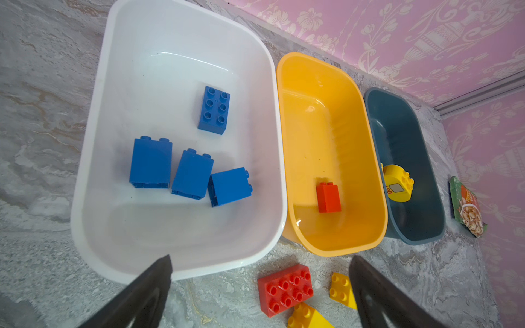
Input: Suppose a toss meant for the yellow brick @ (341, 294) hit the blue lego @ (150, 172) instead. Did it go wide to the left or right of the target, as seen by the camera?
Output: left
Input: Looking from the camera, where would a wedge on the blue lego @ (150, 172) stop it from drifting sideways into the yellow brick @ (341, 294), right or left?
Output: right
